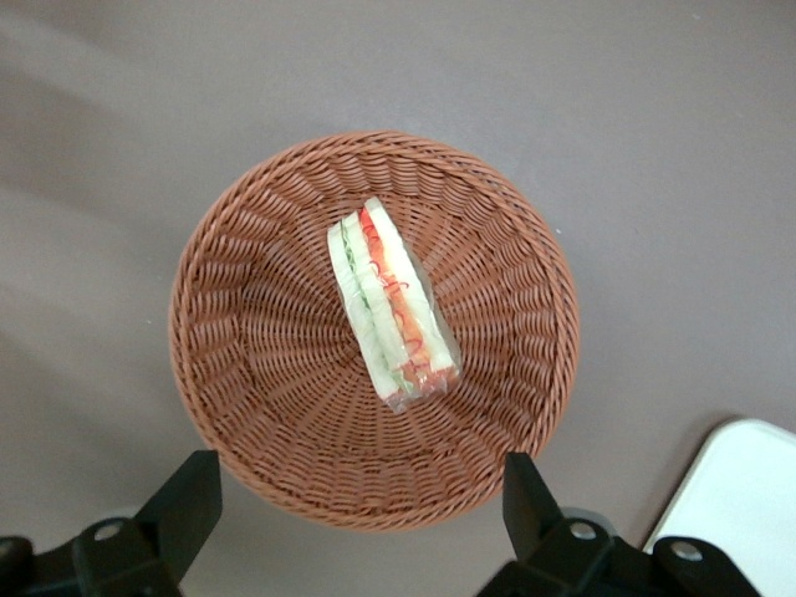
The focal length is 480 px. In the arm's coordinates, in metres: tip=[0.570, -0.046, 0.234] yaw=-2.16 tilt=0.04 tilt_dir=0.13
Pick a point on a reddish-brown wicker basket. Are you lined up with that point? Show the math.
Reddish-brown wicker basket: at (277, 392)
Where the gripper would land: (383, 373)
Offset right in the image ≈ -0.094 m
Offset up in the image ≈ -0.050 m
Image right, in the arm's axes = (cos(yaw), sin(yaw)) = (cos(-2.16), sin(-2.16)) = (-0.556, -0.831)
Image up, in the arm's axes = (-sin(yaw), cos(yaw)) = (0.831, -0.556)
Move = offset right * image right + offset up * image up = -0.094 * (-0.556, -0.831) + (-0.050) * (0.831, -0.556) = (0.011, 0.106) m
Target = tip + move = (0.570, -0.046) + (0.011, 0.106) = (0.581, 0.060) m
Length of the move = sqrt(0.011^2 + 0.106^2) = 0.107 m
Lined up (within 0.02 m)? 0.107 >= 0.02, so no
